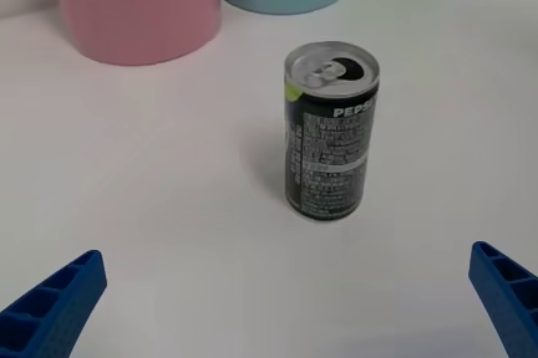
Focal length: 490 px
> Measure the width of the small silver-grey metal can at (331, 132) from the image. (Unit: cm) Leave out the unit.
4.9
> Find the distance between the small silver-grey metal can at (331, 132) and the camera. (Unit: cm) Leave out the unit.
26.4
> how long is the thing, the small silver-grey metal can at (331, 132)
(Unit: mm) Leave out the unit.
113
